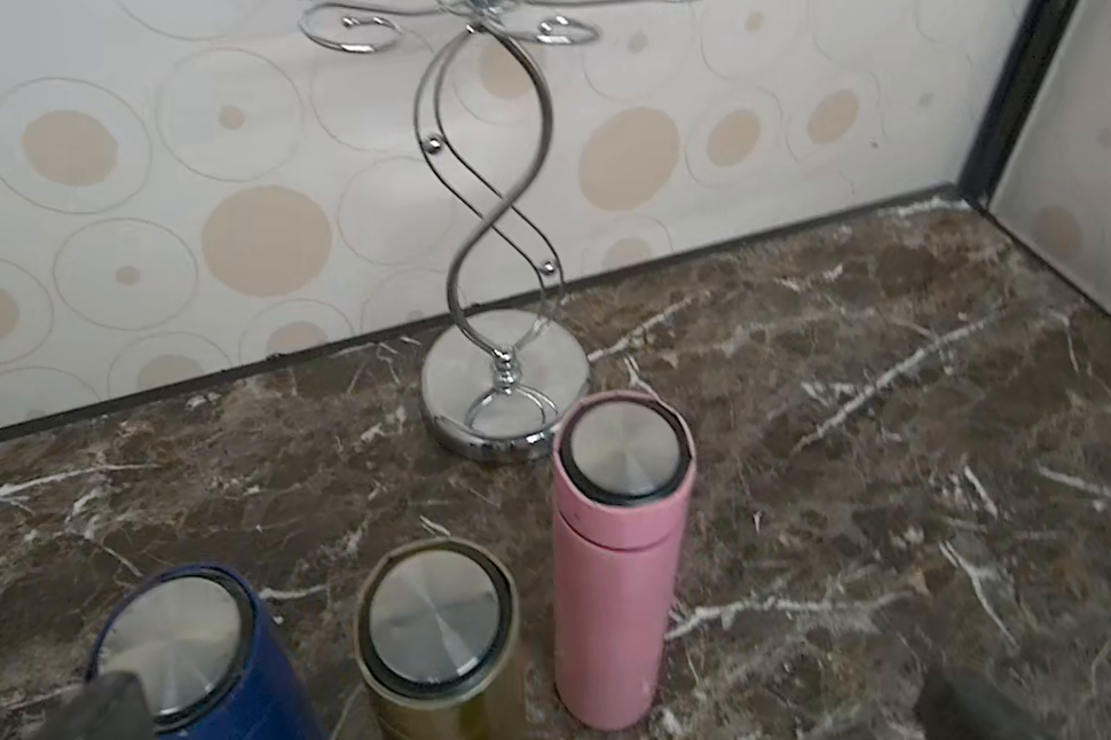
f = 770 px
1. Asked to hand over the left-hand one of the two as seen in the picture, which would you give, the thermos lid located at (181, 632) or the pink flask?
a. the thermos lid
b. the pink flask
a. the thermos lid
2. Would a gripper entering from the left border of the photo reach the thermos lid sooner than one entering from the right border?
a. yes
b. no
a. yes
